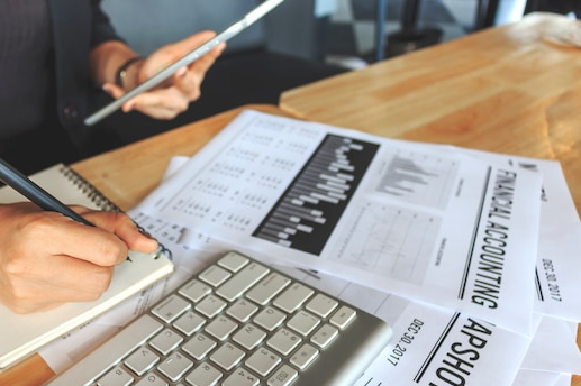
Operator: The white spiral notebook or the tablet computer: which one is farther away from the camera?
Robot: The tablet computer sits farther back.
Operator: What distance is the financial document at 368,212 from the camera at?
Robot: It's roughly 60.3 cm from the lens.
